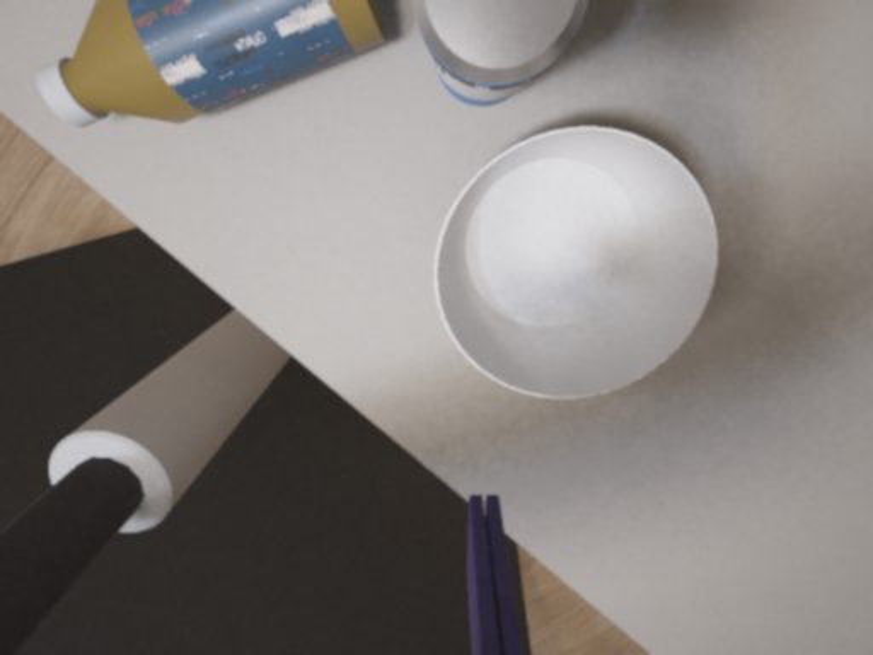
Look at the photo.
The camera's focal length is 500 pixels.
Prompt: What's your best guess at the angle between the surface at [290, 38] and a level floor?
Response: ~43 deg

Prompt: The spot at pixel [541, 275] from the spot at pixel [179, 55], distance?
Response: ~21.7 cm

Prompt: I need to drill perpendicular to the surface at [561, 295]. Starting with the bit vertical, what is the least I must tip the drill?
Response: ~0 deg

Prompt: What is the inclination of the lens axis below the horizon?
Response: ~69 deg

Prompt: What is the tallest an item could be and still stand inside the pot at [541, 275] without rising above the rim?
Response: ~6.5 cm

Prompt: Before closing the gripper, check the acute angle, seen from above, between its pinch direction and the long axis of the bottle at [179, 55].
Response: ~19 deg

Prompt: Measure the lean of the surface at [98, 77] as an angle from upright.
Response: ~60 deg

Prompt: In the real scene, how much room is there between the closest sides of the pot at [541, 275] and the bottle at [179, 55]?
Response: ~7.6 cm

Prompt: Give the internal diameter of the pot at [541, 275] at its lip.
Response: ~13.1 cm

